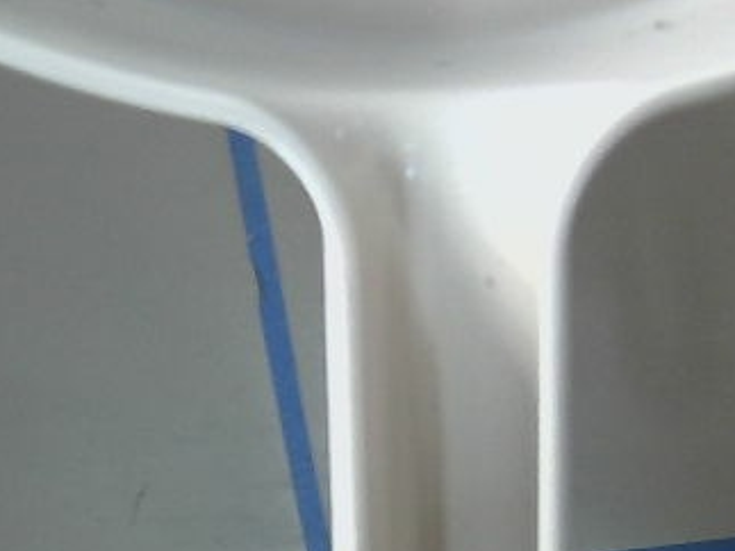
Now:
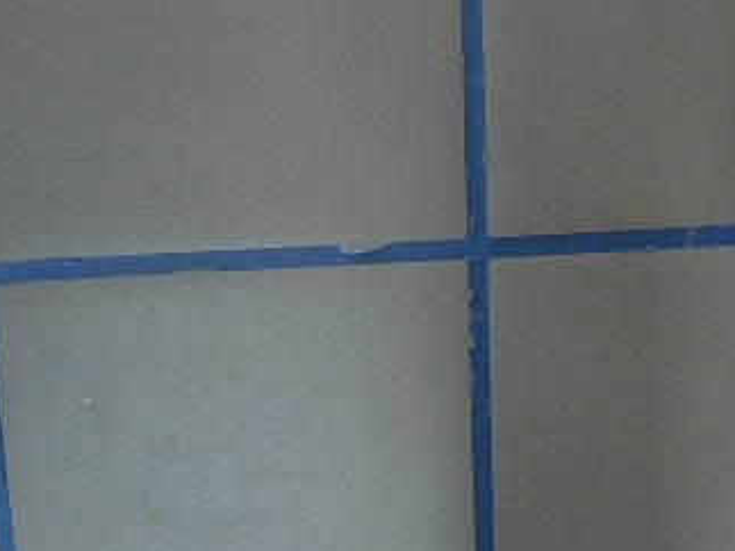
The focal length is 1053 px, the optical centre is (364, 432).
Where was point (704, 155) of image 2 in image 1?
out of view
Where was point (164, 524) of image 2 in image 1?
out of view
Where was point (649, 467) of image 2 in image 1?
out of view
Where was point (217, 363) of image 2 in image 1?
out of view
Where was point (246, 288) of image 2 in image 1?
out of view
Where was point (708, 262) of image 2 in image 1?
out of view
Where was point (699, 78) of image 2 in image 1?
out of view
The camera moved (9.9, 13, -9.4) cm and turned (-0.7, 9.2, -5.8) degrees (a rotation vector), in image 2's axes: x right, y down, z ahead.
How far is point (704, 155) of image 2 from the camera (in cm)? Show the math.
Match in image 1: out of view, so can't triangulate
Depth ≈ 48.4 cm
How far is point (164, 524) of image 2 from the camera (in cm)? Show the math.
Match in image 1: out of view, so can't triangulate
Depth ≈ 51.3 cm
